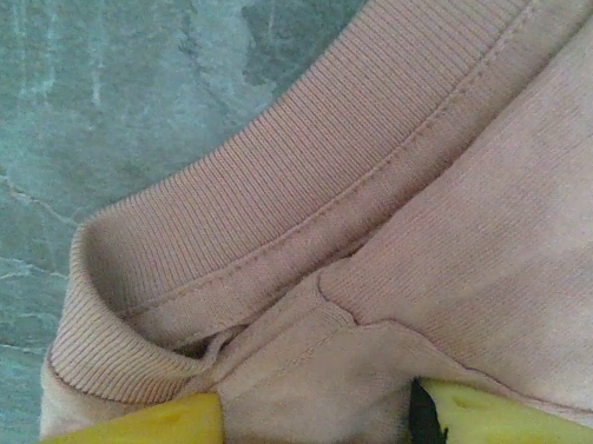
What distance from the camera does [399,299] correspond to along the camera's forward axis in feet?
0.258

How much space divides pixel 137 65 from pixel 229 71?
0.015 metres

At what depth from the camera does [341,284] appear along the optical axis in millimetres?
78

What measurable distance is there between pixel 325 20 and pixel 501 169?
36 millimetres

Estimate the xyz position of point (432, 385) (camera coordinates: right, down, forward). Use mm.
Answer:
(24, 29, 81)

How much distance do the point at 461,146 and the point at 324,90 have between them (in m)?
0.024

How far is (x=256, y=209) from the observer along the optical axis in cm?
7.8

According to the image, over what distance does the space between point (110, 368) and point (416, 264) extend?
5.5 centimetres

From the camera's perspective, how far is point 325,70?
0.074 m

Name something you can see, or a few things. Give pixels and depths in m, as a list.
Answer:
- pink t-shirt [527, 207]: 0.075 m

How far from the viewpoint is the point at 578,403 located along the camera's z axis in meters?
0.087

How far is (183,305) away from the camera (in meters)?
0.081

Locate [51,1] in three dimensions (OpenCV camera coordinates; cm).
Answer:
(-3.9, -3.5, 7.4)

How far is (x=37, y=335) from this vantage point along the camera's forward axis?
0.314 ft

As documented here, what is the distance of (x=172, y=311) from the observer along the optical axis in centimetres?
8.2
